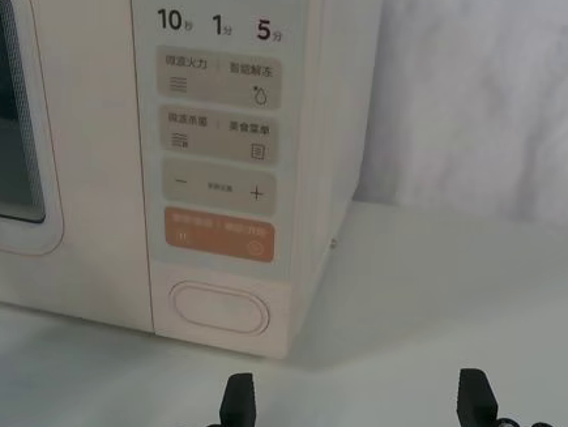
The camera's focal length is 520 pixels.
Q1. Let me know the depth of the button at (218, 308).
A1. The button at (218, 308) sits about 0.29 meters away.

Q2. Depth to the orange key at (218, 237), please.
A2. Estimated at 0.26 meters.

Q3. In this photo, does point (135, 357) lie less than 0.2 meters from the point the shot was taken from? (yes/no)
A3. no

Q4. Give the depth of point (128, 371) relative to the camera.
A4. Its depth is about 0.30 meters.

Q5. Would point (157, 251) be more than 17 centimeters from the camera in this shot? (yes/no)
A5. yes

